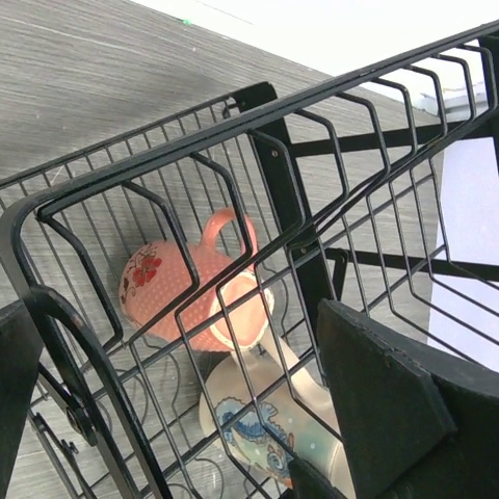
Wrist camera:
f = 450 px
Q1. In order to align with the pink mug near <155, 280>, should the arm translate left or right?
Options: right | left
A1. left

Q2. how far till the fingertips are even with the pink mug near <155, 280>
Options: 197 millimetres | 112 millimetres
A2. 112 millimetres

